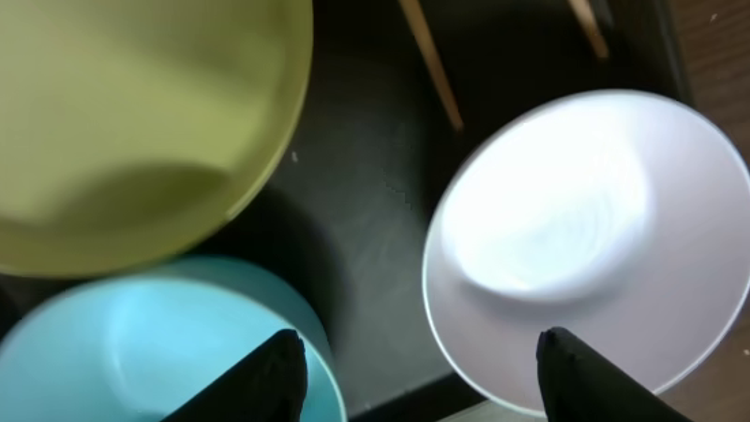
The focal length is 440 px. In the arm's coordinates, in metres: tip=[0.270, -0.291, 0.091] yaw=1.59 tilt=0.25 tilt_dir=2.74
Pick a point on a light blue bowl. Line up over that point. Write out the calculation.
Light blue bowl: at (116, 351)
Going straight down, the gripper lands at: (392, 224)
Offset right in the picture ≈ -0.116 m
Offset up in the picture ≈ -0.054 m
Picture right, in the arm's axes = (cos(yaw), sin(yaw)) = (cos(1.59), sin(1.59)) = (-0.019, 1.000)
Picture up, in the arm's axes = (-sin(yaw), cos(yaw)) = (-1.000, -0.019)
Move = offset right × picture right + offset up × picture up = -0.116 × (-0.019, 1.000) + (-0.054) × (-1.000, -0.019) = (0.056, -0.115) m
Target = tip + move = (0.270, -0.291) + (0.056, -0.115) = (0.326, -0.406) m
Length of the move = √(0.056² + (-0.115)²) = 0.128 m
Already lined up (within 0.02 m)? 0.128 ≥ 0.02, so no
